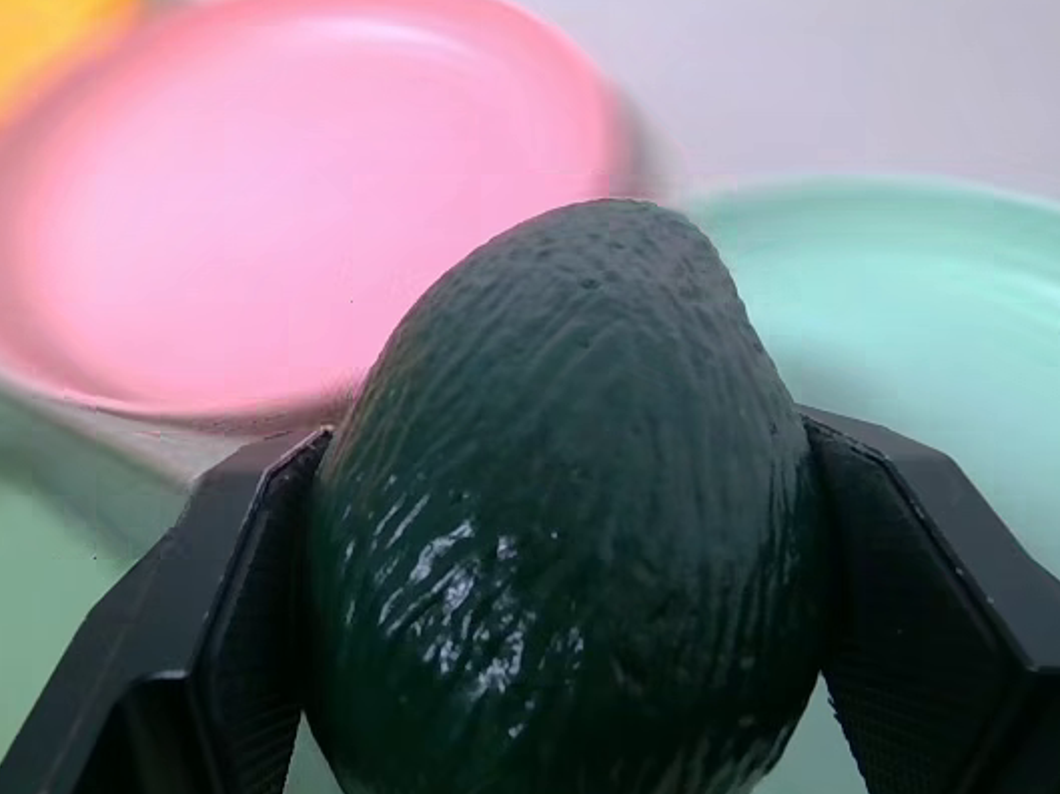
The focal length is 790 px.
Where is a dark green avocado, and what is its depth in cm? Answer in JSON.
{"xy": [572, 564], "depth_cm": 6.3}
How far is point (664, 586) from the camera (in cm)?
6.4
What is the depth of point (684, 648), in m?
0.064
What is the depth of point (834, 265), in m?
0.205
